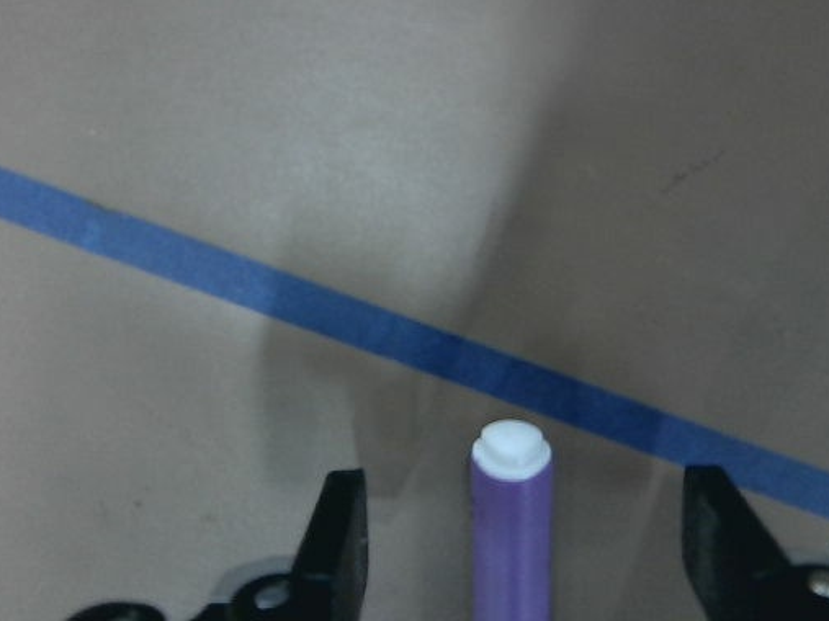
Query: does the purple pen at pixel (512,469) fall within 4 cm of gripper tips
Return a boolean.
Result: True
